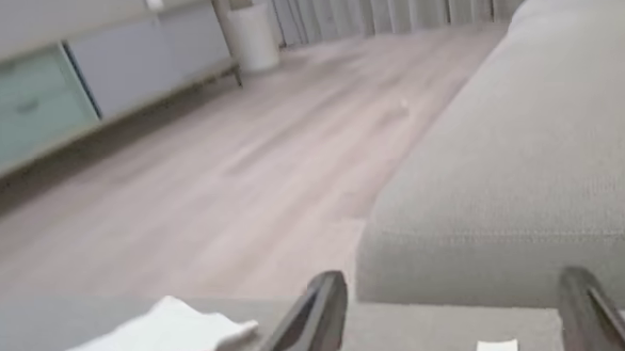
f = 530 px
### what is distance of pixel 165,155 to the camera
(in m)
2.38

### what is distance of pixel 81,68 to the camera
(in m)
2.44

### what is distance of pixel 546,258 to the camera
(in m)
0.46

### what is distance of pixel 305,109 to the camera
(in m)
2.49

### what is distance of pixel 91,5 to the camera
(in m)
2.94

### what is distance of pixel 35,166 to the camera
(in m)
2.67

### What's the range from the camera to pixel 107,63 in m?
2.54

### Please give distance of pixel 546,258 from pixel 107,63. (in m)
2.39

